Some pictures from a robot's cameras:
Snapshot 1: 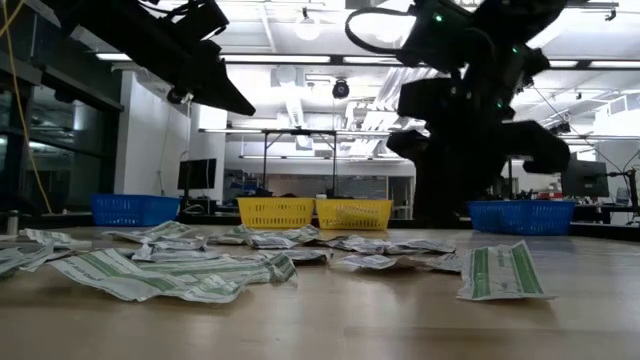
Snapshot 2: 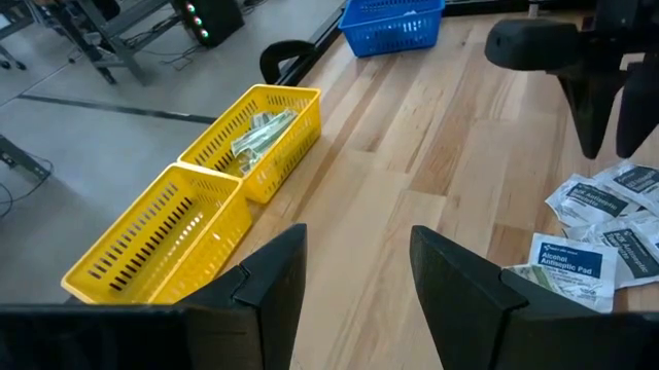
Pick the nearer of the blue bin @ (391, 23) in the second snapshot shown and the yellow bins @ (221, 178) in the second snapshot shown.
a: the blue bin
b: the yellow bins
b
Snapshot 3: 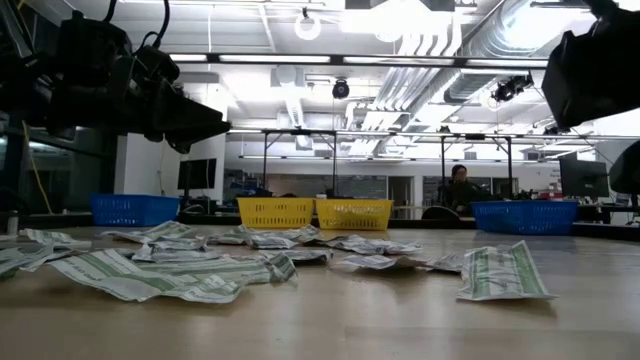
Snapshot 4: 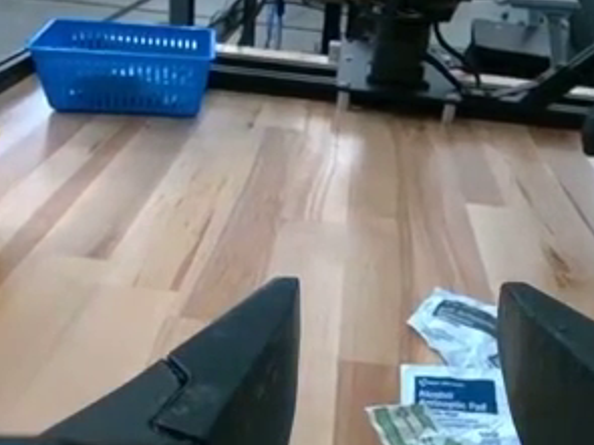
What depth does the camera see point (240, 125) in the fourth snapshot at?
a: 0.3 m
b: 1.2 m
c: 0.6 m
c
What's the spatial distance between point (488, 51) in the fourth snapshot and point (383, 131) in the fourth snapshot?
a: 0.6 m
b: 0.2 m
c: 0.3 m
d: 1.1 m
d
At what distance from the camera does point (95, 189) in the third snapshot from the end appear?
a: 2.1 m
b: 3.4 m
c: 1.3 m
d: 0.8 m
a
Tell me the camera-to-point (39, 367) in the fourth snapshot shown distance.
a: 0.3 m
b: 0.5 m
a
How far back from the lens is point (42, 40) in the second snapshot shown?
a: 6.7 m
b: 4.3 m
b
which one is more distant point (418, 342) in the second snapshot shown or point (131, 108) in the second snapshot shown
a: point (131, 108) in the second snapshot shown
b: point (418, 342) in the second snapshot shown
a
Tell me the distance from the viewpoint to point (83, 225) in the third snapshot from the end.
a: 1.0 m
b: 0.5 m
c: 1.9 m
c
